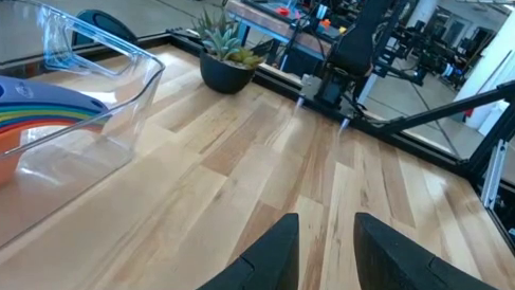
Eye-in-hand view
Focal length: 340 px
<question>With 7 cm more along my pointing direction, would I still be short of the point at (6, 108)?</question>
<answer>yep</answer>
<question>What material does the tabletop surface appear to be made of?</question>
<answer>The surface appears to be made of wood or a wood-look laminate.</answer>
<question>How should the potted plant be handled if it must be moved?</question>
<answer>Hold the pot, keep it upright, and avoid the leaves.</answer>
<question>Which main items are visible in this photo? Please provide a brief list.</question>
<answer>Clear container, potted plant, wooden tabletop, robotic equipment, gripper jaws</answer>
